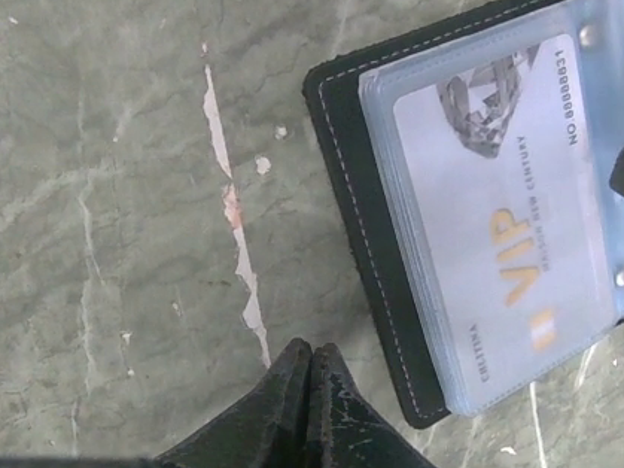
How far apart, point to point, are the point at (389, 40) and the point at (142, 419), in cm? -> around 11.1 cm
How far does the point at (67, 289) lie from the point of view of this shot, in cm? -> around 14.8 cm
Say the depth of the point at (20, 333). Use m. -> around 0.147 m
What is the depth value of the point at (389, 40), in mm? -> around 156 mm
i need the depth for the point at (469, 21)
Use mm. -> around 158 mm
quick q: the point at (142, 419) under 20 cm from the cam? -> yes
